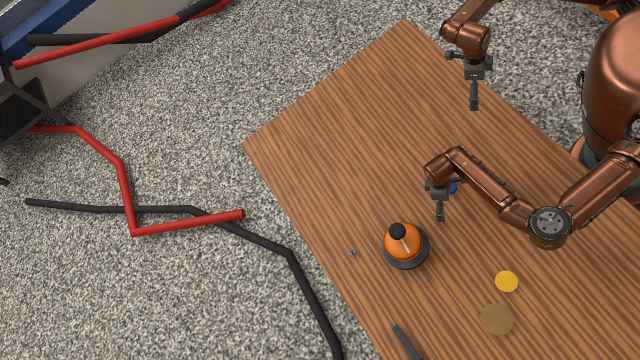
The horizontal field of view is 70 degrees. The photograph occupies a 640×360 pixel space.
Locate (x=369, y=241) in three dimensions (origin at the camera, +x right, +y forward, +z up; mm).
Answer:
(185, 1696, -230)

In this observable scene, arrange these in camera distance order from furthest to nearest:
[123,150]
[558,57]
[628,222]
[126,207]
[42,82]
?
1. [42,82]
2. [123,150]
3. [126,207]
4. [558,57]
5. [628,222]

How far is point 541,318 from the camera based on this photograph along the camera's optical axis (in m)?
1.42

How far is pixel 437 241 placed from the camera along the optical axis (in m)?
1.62

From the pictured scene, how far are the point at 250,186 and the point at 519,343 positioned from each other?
77.62 inches

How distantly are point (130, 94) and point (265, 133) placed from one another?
2.18 metres

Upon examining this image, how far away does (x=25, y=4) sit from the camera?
3462mm

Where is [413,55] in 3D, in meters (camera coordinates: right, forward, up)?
(0.406, 1.969, 0.540)

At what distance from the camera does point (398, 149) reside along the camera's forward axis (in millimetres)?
1811

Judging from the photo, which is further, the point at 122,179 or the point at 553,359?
the point at 122,179

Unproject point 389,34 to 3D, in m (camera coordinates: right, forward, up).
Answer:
(0.315, 2.055, 0.659)

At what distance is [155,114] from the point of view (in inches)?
139.52

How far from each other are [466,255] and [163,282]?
6.755 ft

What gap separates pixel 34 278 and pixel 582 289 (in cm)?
343.4

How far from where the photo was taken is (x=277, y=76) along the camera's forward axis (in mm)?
3305

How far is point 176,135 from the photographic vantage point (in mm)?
3385

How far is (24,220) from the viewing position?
3.53 metres

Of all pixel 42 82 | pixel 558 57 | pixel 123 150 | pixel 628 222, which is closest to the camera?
pixel 628 222

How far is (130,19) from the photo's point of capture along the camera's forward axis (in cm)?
378.2

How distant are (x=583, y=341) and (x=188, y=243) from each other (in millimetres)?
2305

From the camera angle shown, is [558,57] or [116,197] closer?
[558,57]

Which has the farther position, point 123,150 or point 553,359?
point 123,150

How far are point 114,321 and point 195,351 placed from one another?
25.55 inches
